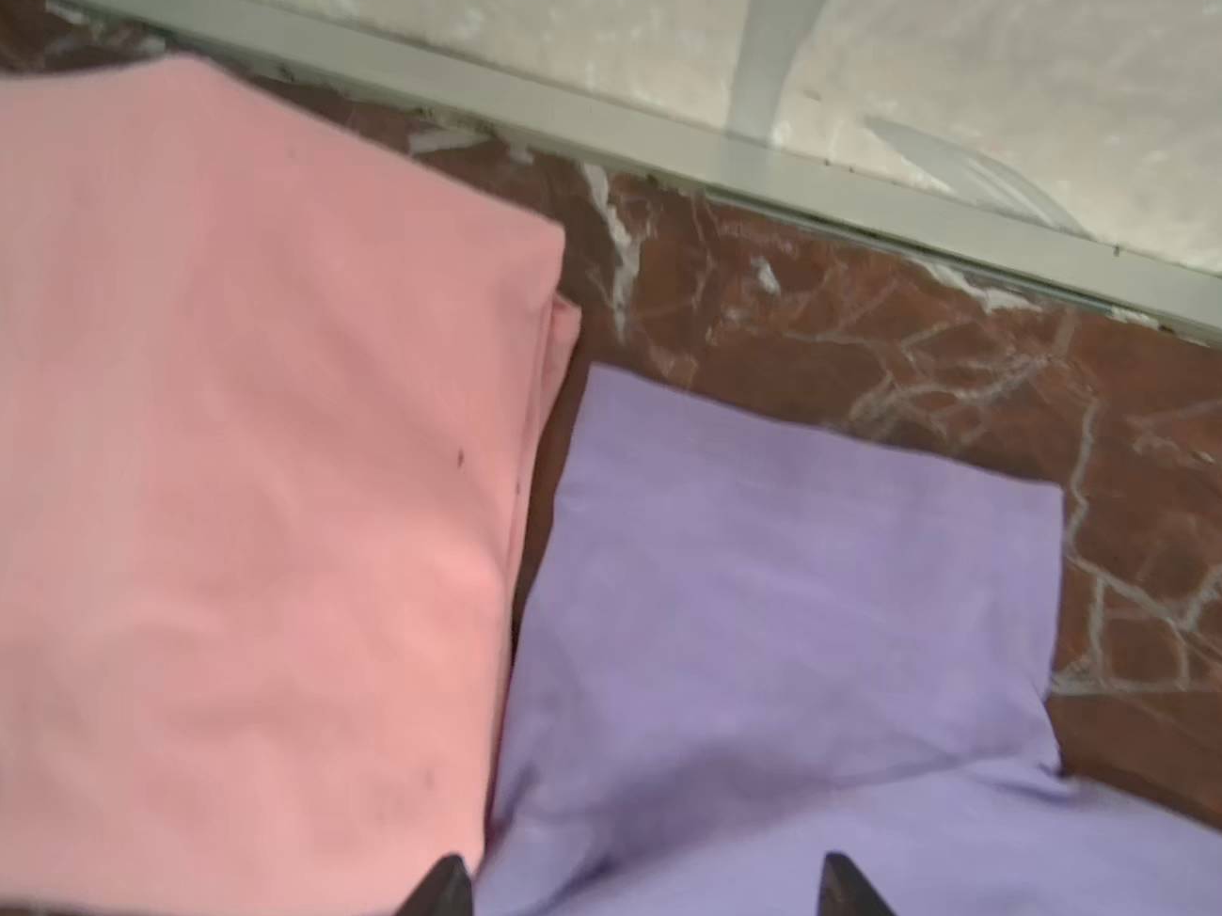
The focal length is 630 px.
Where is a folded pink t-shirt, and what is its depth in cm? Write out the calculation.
Pixel: (134, 507)
Opposite edges: (98, 912), (170, 60)
Size in the image = √((170 - 98)² + (912 - 60)²) = 855 px
True size ≈ 20.1 cm
Distance = focal length · true size / size in the image = 630 · 20.1 / 855 = 14.8 cm
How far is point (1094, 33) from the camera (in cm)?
18.9
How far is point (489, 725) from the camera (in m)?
0.178
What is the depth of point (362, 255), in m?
0.171
